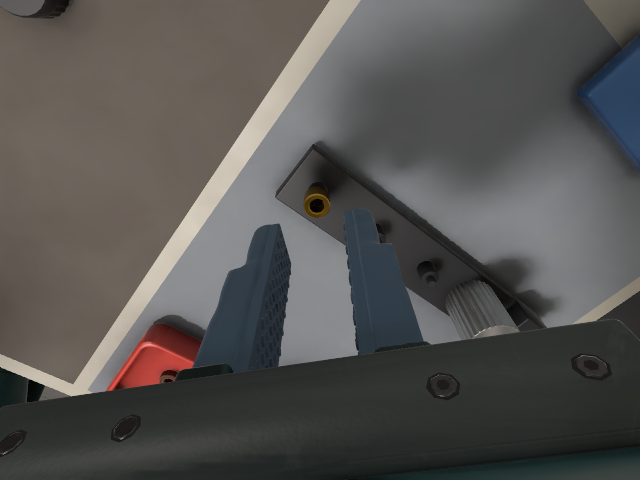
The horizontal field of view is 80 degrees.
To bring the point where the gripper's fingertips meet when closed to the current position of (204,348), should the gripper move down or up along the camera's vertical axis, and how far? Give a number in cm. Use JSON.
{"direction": "down", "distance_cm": 2.7}

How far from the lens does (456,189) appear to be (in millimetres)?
197

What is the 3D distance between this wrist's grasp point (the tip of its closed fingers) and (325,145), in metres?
0.056

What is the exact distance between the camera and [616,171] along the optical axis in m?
0.193

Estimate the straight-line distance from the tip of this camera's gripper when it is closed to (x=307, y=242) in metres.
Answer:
0.060

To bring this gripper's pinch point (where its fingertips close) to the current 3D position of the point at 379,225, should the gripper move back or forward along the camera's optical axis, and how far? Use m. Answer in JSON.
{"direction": "forward", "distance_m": 0.044}

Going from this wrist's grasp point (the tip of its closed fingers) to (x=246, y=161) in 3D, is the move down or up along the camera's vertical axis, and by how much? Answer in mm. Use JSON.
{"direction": "up", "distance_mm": 38}

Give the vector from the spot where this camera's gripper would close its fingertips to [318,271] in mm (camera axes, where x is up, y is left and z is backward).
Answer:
(-19, -1, -69)

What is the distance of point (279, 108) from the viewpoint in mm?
177

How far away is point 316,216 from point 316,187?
0.044 feet

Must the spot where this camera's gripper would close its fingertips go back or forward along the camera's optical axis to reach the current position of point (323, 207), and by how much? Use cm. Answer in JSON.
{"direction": "forward", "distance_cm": 2.1}

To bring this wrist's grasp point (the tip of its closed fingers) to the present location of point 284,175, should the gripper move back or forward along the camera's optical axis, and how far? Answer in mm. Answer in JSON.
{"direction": "forward", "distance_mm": 40}

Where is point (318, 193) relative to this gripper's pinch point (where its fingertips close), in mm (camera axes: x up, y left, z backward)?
(20, -1, -16)

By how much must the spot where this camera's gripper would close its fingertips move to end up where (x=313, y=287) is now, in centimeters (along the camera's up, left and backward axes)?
(-2.9, 0.2, -7.5)

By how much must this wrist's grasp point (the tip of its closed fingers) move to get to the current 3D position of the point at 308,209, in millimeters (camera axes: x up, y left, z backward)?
(13, 4, -19)

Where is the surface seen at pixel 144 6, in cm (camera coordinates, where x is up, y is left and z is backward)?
(9.5, 7.2, -15.7)

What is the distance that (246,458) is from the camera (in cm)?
5.3

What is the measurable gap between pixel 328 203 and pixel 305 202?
0.010m

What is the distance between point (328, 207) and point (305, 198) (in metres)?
0.011

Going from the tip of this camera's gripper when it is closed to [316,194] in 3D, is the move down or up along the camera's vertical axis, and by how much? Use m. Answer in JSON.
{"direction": "up", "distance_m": 0.019}
